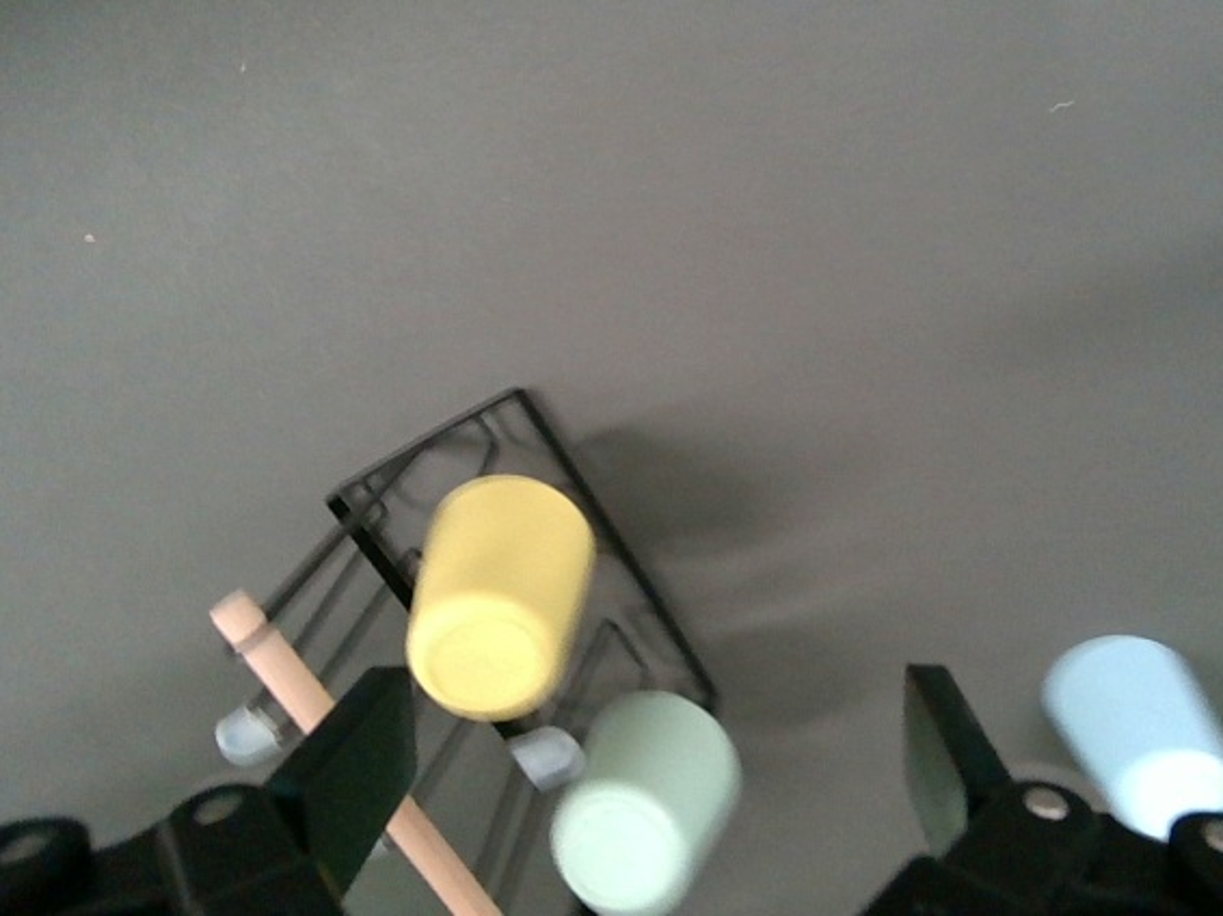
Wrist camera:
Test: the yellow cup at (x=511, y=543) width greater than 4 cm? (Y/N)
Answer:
Y
